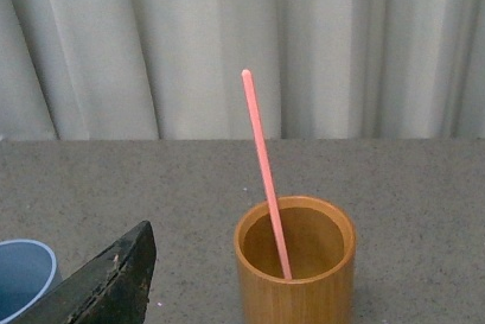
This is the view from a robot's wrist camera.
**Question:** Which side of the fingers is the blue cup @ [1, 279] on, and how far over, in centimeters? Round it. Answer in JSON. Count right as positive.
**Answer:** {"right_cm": -23}

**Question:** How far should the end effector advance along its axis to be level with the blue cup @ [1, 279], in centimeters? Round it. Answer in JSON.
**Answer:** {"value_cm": 16}

